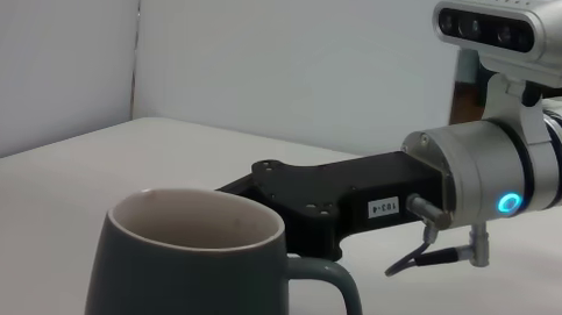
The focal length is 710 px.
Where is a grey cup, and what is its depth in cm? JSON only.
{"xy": [193, 271], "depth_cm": 27.2}
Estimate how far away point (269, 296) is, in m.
0.285
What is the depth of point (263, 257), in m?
0.284
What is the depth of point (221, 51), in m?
0.919
